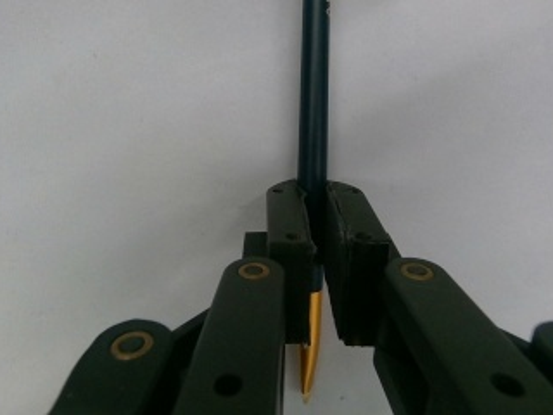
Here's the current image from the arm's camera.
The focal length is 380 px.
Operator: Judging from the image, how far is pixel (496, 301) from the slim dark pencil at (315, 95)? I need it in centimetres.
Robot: approx 8.7 centimetres
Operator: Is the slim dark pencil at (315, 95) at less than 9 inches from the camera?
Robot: yes
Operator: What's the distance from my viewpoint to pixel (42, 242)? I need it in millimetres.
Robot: Its depth is about 112 millimetres.
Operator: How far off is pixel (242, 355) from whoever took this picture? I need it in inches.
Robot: About 2.1 inches.
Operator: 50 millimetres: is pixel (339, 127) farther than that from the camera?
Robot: yes
